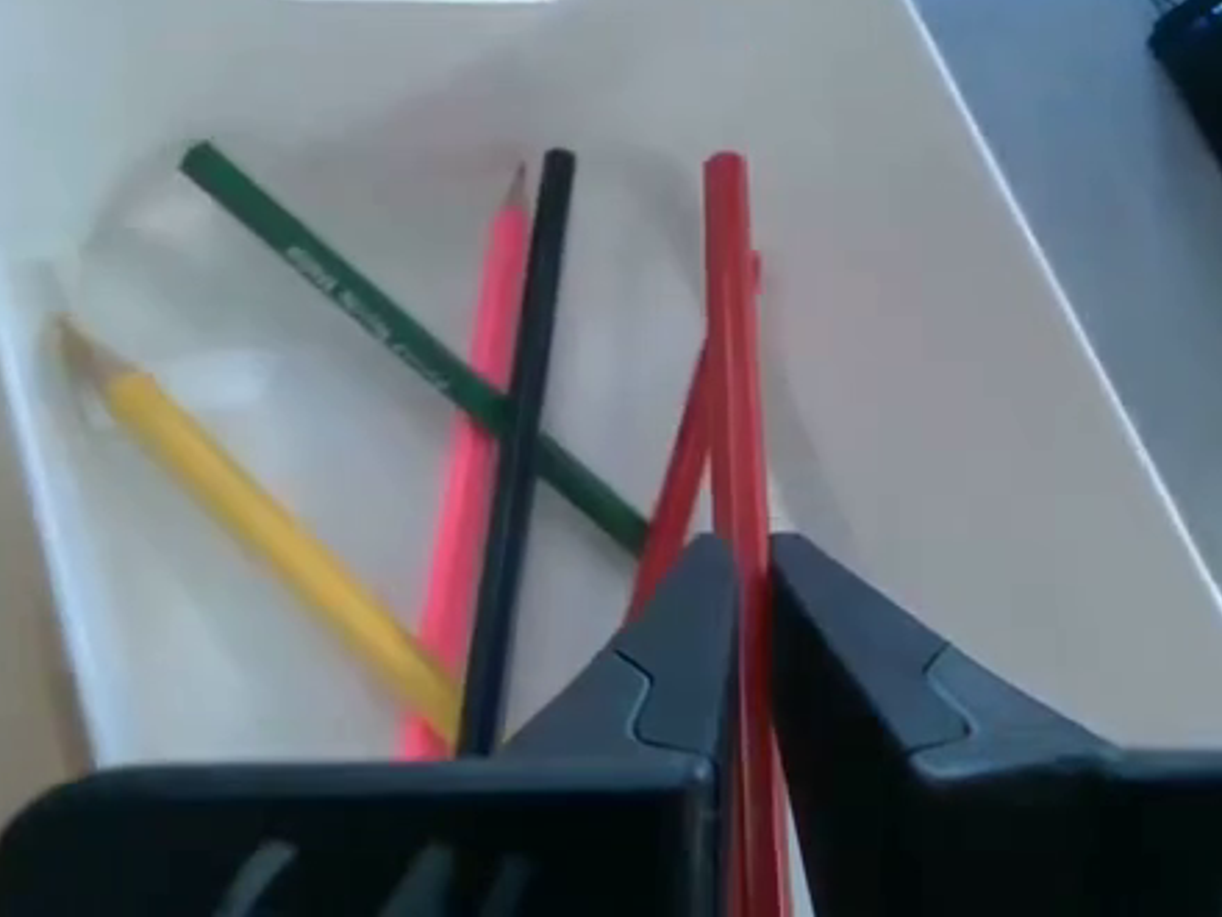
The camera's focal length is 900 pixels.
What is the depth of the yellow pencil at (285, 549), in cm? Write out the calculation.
Physical span ~ 9.3 cm
Opposite edges: (56, 322), (459, 721)
Apparent span = sqrt((459 - 56)**2 + (721 - 322)**2) = 567 px
Depth = focal length * physical span / apparent span = 900 * 9.3 / 567 = 14.8 cm
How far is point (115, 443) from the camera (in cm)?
14.5
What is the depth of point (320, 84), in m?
0.148
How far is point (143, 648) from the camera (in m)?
0.137
